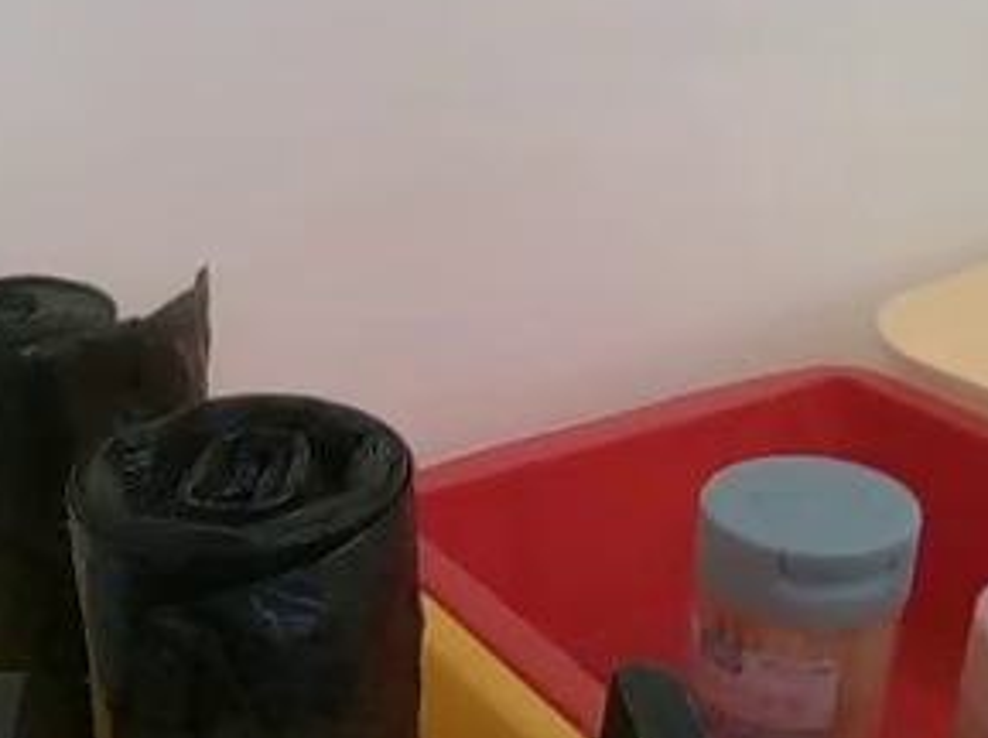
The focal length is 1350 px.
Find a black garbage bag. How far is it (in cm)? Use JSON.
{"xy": [247, 524], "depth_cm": 14.7}
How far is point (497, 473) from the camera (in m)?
0.352
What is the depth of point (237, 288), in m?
0.361
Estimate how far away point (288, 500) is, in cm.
15.1
